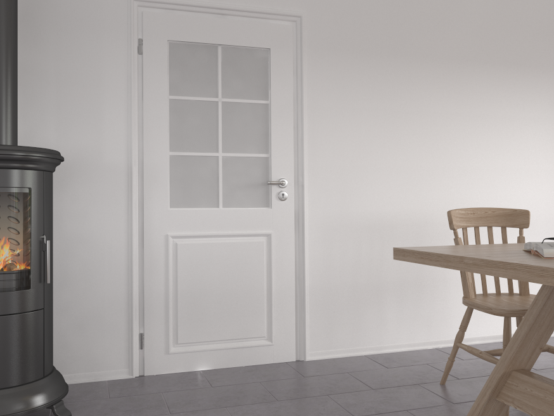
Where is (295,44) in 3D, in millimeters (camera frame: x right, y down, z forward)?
(109, -986, 3377)

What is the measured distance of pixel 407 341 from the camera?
358 centimetres

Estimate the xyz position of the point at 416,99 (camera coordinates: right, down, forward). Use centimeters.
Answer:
(90, -70, 361)

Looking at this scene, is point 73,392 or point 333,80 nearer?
point 73,392

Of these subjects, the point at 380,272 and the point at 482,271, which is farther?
the point at 380,272

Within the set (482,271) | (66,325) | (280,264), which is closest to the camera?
(482,271)

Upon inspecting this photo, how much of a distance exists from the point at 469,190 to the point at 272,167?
1.38 metres

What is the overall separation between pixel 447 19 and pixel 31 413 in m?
3.31

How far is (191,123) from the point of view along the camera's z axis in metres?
3.18

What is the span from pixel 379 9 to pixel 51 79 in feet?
6.59

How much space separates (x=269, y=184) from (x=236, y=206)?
0.23 meters

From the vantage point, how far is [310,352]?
3.37 m

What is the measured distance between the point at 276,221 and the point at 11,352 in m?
1.56

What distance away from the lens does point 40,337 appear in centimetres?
244

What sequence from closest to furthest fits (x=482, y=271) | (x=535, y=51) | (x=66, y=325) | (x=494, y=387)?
(x=482, y=271) → (x=494, y=387) → (x=66, y=325) → (x=535, y=51)

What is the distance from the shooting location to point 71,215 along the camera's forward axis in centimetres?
295

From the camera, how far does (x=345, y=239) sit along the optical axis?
11.3ft

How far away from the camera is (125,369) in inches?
120

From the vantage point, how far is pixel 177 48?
3154 millimetres

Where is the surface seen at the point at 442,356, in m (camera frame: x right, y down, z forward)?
(1.00, 0.90, 3.45)

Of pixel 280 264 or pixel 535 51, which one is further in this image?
pixel 535 51

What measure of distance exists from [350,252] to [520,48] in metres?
1.89

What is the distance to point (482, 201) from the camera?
148 inches
